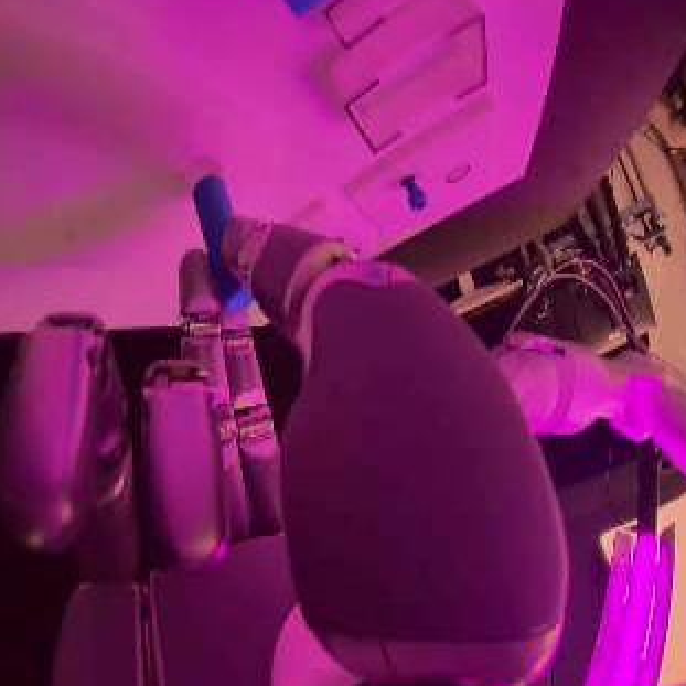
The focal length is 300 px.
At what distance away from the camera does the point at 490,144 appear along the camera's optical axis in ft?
0.666

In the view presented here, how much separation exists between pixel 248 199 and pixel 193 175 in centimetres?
4.2

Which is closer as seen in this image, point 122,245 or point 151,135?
point 151,135

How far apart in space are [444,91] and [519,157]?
175 mm

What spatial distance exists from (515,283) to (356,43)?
1.699m

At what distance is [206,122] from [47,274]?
12.2 centimetres

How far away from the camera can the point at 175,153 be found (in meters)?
0.110

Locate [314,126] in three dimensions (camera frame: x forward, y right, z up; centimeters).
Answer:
(13.7, -1.2, 8.9)

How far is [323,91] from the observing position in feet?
0.392

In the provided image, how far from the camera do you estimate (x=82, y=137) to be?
75 millimetres

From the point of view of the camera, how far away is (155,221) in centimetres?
14.0

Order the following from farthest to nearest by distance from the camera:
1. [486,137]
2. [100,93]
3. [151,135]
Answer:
[486,137] > [151,135] > [100,93]

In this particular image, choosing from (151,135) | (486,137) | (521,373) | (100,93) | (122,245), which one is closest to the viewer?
(100,93)

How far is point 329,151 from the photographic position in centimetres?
15.7

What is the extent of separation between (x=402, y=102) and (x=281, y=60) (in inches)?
2.30

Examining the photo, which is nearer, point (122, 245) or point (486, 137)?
point (122, 245)

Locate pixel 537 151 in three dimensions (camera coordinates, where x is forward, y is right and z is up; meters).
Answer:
(0.240, 0.196, 0.151)

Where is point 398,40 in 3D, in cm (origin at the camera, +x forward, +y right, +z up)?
(9.3, 2.5, 9.3)

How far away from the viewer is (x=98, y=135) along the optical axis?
0.260ft

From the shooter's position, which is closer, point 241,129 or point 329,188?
point 241,129

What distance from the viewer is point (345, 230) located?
0.249m

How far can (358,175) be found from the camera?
187 millimetres

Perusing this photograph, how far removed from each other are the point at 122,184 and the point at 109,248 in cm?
4.7
